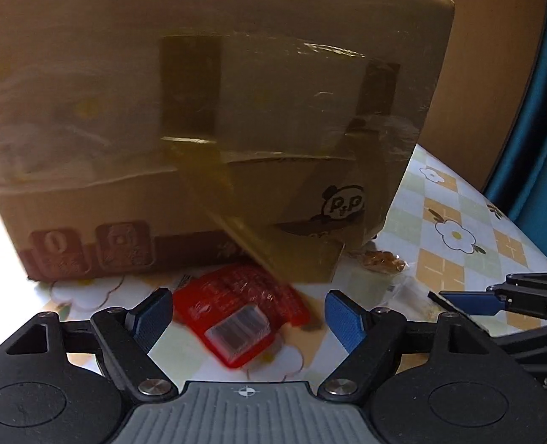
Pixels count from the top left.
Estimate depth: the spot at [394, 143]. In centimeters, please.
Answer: 21.4 centimeters
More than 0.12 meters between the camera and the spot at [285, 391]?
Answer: No
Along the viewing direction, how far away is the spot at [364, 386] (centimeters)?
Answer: 6.2 centimeters
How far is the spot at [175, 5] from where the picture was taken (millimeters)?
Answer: 107 millimeters
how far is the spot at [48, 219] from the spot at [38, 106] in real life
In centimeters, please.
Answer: 6.9 centimeters
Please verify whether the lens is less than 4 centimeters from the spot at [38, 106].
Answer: No
